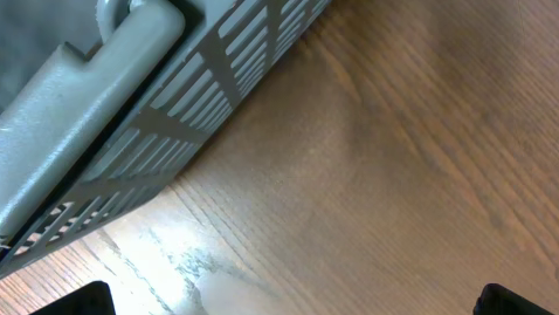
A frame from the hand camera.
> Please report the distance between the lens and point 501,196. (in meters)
0.344
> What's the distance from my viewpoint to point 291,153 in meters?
0.349
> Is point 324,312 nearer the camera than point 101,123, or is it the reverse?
point 101,123
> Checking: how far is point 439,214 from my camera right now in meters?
0.344
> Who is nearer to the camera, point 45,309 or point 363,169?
point 45,309
